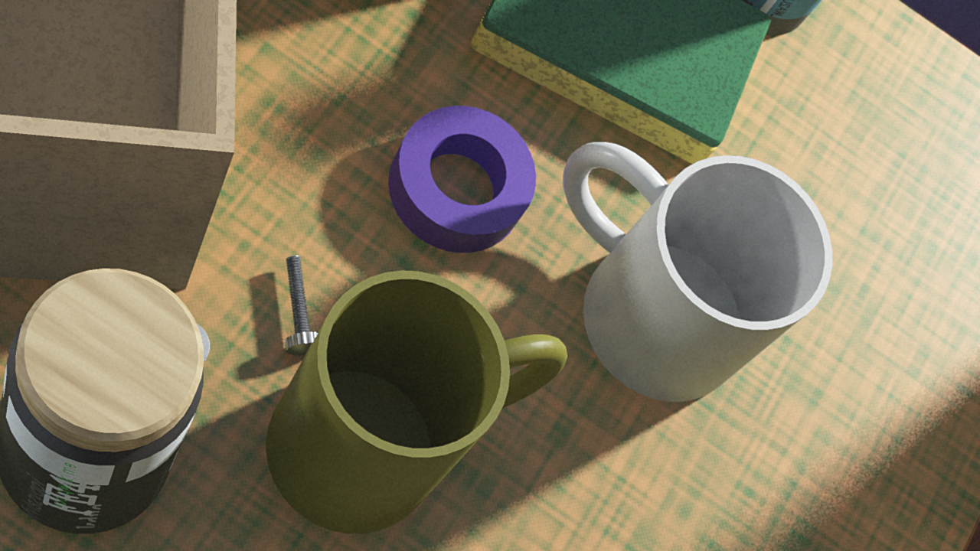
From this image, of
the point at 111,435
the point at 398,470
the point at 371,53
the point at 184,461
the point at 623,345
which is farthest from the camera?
the point at 371,53

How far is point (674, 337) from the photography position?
2.250 ft

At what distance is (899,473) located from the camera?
0.76 meters

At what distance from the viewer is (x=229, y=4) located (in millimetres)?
612

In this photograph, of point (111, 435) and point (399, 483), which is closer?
point (111, 435)

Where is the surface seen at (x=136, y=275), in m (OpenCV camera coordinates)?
(-0.112, 0.000, 0.576)

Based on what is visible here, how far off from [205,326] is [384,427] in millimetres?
78

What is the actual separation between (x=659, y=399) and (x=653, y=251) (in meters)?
0.09

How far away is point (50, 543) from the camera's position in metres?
0.65

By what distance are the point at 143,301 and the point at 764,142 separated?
0.33 m

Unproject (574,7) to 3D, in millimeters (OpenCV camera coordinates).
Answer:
(36, -113, 768)

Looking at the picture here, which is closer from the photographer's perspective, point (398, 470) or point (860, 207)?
point (398, 470)

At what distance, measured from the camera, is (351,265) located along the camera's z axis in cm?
72.1

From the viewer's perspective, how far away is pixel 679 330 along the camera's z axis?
2.233 feet

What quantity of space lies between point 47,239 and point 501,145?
0.623 ft

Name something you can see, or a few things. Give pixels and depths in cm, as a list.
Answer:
- jar (98, 399): 55.7 cm
- bolt (298, 310): 69.7 cm

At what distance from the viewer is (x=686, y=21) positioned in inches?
30.79

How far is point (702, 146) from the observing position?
76.9 cm
